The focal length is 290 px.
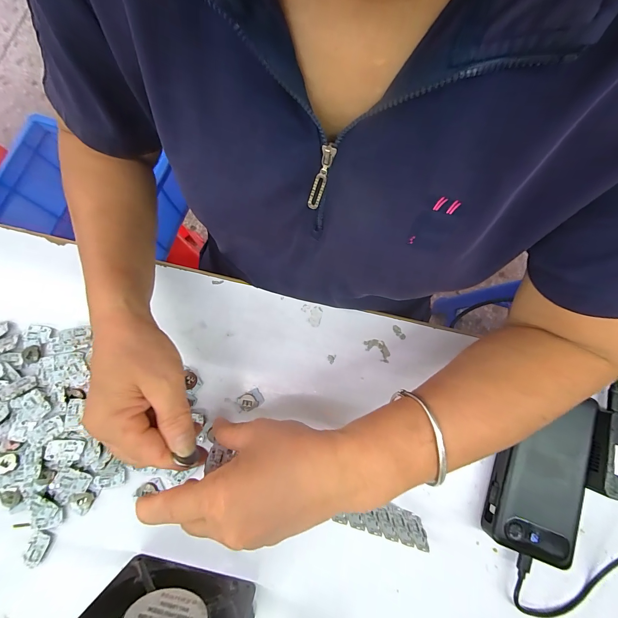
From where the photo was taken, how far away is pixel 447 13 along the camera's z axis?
0.125m

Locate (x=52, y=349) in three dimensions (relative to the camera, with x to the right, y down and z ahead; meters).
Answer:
(-0.276, 0.044, 0.313)

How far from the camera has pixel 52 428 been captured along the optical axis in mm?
284

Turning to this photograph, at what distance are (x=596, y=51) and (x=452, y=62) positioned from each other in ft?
0.165

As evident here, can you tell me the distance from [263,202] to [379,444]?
19.1cm

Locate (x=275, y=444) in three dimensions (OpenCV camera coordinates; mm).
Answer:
(-22, 88, 190)

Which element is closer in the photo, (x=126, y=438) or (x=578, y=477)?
(x=126, y=438)

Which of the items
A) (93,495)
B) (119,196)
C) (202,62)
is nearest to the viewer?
(202,62)

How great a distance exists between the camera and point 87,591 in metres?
0.279

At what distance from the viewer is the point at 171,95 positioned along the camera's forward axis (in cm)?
18.0

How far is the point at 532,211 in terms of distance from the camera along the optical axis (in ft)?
0.536

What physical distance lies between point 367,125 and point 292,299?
19.5cm

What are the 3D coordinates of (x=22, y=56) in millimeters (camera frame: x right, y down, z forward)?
(-1357, -1198, 1375)

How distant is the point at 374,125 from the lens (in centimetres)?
16.6

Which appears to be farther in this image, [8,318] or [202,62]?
[8,318]

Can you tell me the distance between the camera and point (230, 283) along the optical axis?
33.3 cm

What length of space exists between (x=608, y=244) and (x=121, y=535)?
1.483 ft

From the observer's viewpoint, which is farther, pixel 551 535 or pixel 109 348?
pixel 551 535

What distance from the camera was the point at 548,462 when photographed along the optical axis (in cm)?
27.1

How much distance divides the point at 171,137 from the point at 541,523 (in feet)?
1.450

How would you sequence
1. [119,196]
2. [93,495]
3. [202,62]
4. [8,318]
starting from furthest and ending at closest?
[8,318], [93,495], [119,196], [202,62]

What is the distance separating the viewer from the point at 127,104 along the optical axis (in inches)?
8.85

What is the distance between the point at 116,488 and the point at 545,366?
1.279 feet
